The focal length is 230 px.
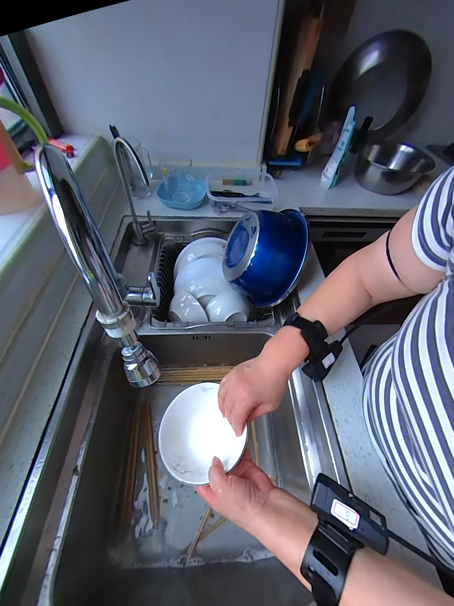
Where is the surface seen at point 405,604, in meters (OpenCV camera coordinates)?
(0.148, 0.250, 0.192)

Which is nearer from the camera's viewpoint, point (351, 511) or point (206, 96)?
point (351, 511)

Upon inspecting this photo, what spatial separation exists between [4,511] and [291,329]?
1.438 feet

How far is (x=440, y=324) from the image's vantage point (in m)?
0.19

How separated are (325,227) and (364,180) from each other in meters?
0.21

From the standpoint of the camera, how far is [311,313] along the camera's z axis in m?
0.35

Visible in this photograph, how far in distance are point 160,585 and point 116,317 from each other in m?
0.49

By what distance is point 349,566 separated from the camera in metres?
0.22

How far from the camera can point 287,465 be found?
53.8 cm

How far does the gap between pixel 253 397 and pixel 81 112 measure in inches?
34.87

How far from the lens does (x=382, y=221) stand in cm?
76.9

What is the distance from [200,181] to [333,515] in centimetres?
77.9

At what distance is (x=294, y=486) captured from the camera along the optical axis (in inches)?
20.19

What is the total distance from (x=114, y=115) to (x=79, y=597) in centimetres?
101.2

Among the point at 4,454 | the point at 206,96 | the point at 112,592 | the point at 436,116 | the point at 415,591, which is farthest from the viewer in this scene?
the point at 436,116

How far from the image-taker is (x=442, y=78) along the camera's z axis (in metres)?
0.83

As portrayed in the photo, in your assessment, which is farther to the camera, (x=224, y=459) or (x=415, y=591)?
(x=224, y=459)

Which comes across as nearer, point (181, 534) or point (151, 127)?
point (181, 534)

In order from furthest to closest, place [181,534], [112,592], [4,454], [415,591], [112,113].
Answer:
1. [112,113]
2. [181,534]
3. [112,592]
4. [4,454]
5. [415,591]

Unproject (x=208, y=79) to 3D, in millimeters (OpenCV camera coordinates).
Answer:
(-36, -438, 452)

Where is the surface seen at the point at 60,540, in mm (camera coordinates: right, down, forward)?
(-229, 326, 318)

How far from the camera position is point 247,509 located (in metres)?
0.27

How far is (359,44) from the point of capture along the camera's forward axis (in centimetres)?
78.7
